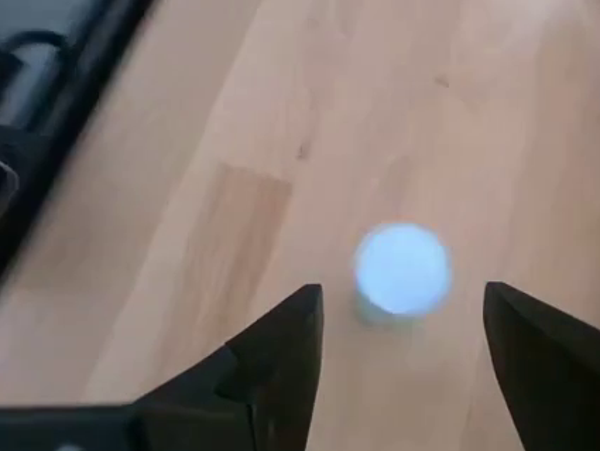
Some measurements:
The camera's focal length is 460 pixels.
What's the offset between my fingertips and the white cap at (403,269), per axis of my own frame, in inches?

left: 0.0 inches, up: 0.0 inches, forward: 0.9 inches

